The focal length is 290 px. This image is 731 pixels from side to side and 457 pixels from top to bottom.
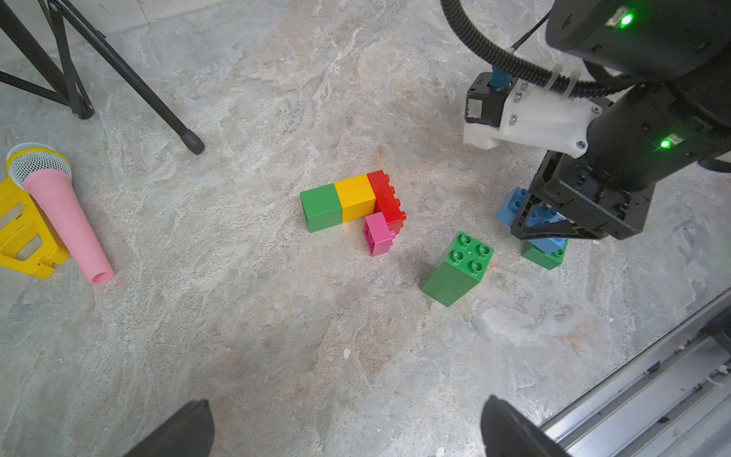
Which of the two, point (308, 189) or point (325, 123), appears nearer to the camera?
point (308, 189)

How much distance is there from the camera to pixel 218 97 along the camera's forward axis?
1.316 feet

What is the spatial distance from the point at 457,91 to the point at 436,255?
0.240 m

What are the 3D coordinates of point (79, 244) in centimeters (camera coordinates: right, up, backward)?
(-28.8, -1.5, -27.4)

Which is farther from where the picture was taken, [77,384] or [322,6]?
[322,6]

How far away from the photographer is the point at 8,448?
0.698 ft

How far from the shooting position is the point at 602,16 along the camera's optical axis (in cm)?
15.2

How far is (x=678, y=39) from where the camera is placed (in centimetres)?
15.6

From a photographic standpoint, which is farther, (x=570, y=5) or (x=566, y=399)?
(x=566, y=399)

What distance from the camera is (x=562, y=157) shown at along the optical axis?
23.3cm

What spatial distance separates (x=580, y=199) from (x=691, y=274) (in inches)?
8.67

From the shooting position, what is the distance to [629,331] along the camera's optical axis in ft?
0.962

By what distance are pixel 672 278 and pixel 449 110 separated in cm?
29.8

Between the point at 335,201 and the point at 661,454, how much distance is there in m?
0.348

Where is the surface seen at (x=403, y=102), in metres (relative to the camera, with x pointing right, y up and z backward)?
(0.050, 0.159, -0.411)

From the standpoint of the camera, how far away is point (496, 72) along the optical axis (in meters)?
0.243

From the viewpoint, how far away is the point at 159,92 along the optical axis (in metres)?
0.400
